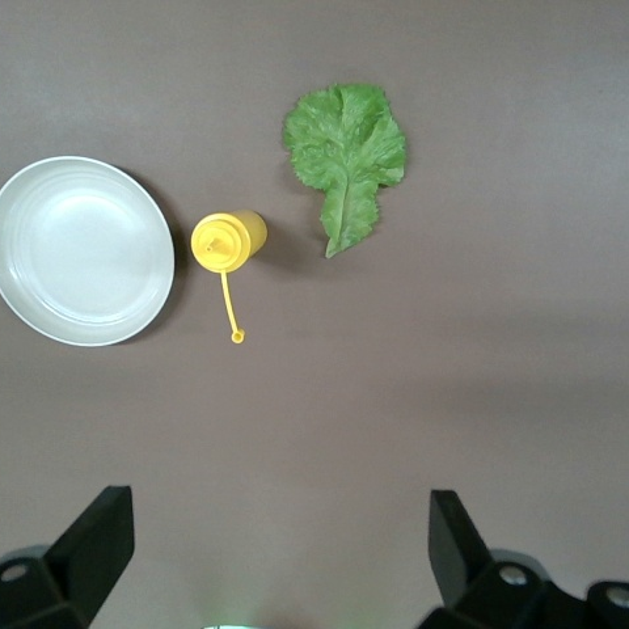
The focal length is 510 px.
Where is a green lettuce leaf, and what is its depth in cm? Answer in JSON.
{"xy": [343, 138], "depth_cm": 49.9}
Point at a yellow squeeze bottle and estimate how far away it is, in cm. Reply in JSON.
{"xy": [227, 239], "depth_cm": 38.9}
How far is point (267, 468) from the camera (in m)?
0.60
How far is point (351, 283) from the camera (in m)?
0.55
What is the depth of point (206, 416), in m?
0.59
